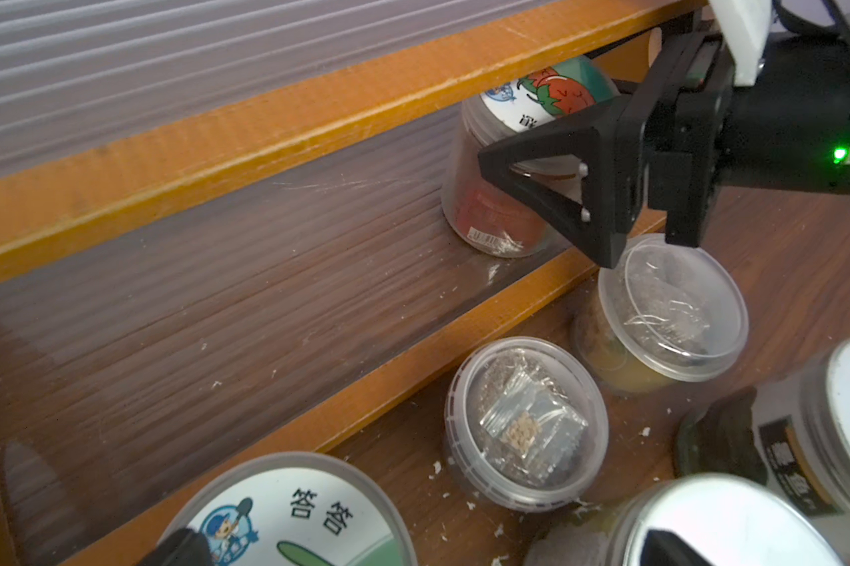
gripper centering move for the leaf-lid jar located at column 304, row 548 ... left: 35 mm / down: 44 mm
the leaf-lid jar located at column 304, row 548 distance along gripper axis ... 25 mm
